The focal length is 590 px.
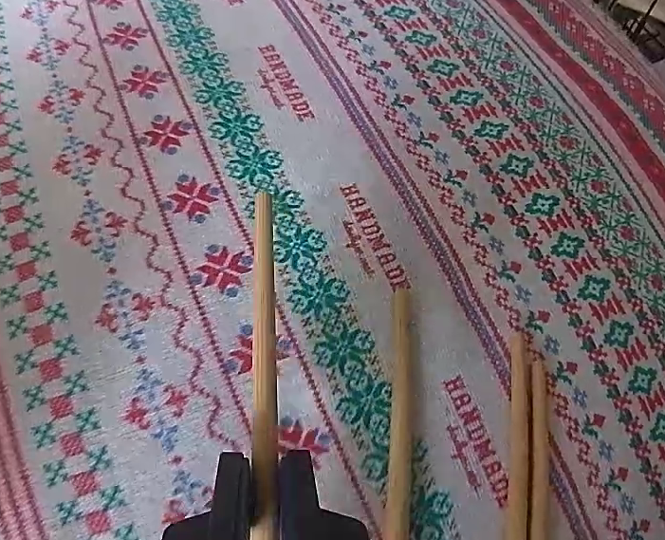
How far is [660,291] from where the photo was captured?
200 mm

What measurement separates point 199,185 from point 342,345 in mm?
71

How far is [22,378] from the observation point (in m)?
0.15

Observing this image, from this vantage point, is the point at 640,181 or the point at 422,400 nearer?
the point at 422,400

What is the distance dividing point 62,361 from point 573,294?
0.548ft

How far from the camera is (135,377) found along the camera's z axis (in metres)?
0.15

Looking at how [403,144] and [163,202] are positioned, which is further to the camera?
[403,144]

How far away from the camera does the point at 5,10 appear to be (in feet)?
0.70

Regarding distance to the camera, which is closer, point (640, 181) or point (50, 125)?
point (50, 125)

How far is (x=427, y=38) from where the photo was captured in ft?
0.80

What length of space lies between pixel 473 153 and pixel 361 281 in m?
0.07

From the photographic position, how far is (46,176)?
0.18 m

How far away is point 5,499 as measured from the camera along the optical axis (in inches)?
5.13

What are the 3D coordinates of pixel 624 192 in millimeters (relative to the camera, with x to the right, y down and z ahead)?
(122, -34, 220)

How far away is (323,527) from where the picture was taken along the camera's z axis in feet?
0.30

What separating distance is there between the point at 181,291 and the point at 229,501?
0.09 meters

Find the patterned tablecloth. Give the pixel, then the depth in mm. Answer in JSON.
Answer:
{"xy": [95, 109], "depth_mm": 197}

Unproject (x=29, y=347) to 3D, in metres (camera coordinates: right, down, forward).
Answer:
(-0.088, 0.022, 0.152)
